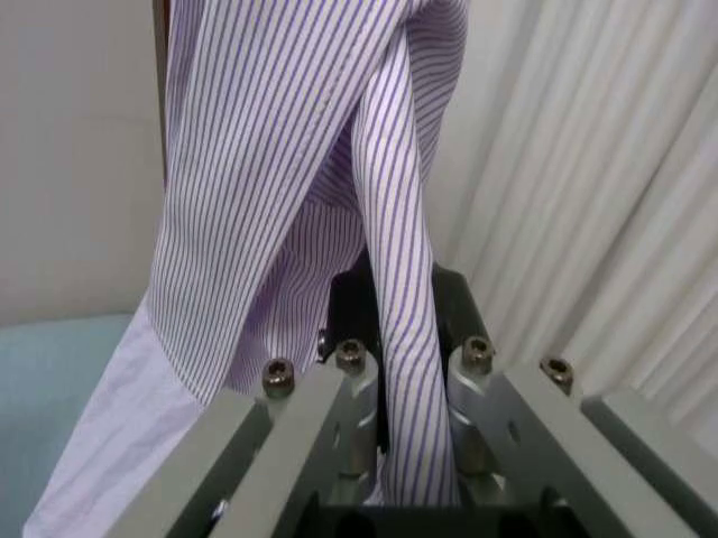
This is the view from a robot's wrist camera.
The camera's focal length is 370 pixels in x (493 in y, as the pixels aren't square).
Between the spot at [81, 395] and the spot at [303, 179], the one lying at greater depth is the spot at [81, 395].
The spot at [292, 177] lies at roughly 13 cm from the camera.
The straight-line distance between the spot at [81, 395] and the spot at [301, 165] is 50 cm.
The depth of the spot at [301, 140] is 12 cm.
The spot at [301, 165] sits 13 cm from the camera.
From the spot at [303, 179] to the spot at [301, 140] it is 1 cm.
